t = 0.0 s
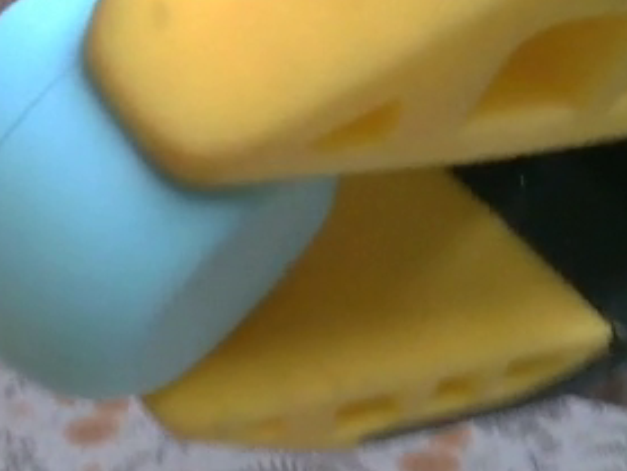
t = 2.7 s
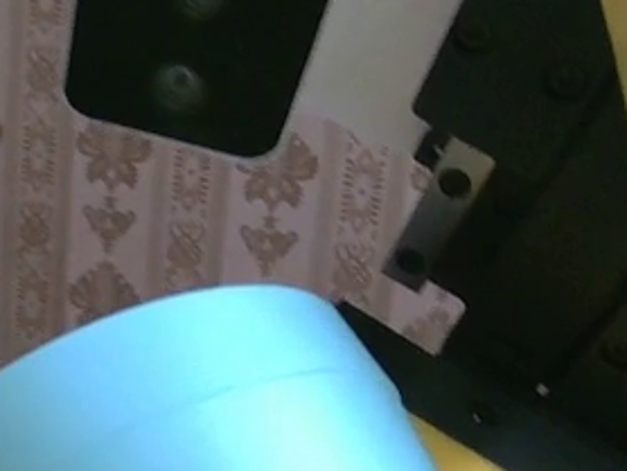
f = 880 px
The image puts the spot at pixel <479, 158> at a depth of 15.5 cm.
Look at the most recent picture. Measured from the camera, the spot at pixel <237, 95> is 15.1 cm away.
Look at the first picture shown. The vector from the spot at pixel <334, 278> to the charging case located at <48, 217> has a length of 4.9 cm.
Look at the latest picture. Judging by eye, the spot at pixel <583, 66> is 13.2 cm from the camera.
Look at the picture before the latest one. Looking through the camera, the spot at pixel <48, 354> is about 6.9 cm away.
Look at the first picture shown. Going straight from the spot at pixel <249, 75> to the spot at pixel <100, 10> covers 1.3 cm.
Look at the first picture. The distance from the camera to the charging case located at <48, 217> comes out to 6.4 cm.
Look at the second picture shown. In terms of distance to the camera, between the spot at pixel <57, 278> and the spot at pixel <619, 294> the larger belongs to the spot at pixel <57, 278>.
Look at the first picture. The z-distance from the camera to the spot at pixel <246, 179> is 6.4 cm.
